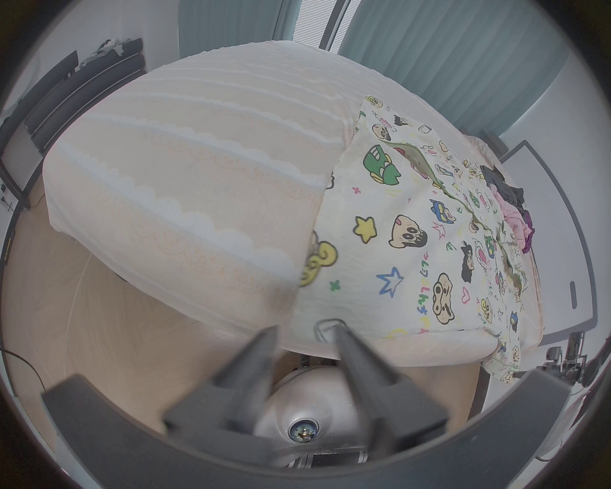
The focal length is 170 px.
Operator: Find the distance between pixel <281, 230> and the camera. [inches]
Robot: Around 4.5 inches.
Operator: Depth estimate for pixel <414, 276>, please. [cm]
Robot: The camera is 12.7 centimeters from pixel <414, 276>.
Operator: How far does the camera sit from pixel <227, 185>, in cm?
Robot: Approximately 11.6 centimeters.
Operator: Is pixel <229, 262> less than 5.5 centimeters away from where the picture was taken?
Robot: No
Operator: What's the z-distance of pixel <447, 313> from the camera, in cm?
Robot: I'd say 12.6 centimeters.
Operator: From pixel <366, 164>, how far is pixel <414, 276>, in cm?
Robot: Around 11.9 centimeters, point to point.
